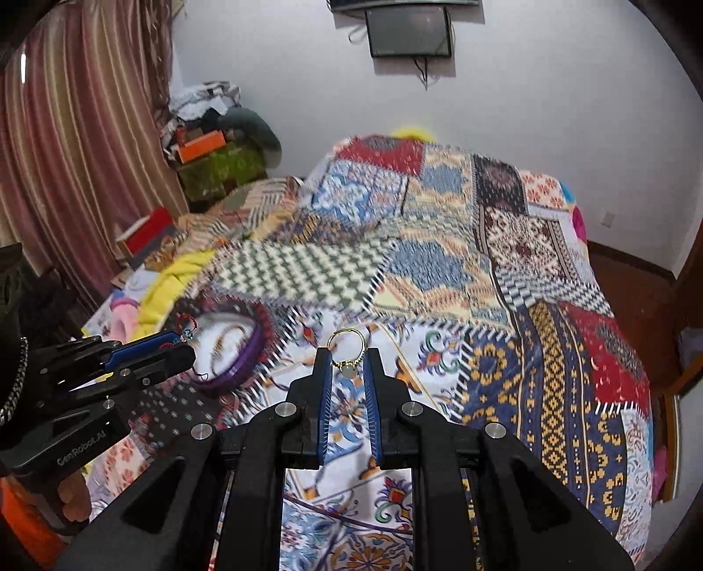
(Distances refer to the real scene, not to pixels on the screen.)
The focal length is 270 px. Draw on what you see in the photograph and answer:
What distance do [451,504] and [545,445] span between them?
185mm

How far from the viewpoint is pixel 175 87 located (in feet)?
4.41

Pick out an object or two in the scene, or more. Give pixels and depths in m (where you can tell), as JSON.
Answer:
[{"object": "gold ring", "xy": [346, 346]}, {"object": "screen", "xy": [411, 31]}, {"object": "tin", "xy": [229, 351], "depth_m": 0.280}]

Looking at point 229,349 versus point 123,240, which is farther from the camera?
point 123,240

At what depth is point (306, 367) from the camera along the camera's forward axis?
279 millimetres

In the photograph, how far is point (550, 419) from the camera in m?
0.16

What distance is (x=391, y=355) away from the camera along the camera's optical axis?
0.857 feet

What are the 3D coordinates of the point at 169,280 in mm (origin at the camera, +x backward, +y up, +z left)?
(-497, 22, 370)

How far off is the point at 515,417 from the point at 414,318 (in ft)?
0.49

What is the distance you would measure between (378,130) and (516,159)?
77.4 cm

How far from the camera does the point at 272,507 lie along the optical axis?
1.65 inches

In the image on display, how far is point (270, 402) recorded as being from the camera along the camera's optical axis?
253mm

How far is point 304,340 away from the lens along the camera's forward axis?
30.2 cm

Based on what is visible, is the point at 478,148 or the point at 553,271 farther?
the point at 478,148

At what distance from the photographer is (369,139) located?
2.397ft

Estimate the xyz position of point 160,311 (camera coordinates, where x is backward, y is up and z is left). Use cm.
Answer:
(-45.6, -4.1, 36.4)

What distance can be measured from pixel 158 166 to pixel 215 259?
1.50 metres
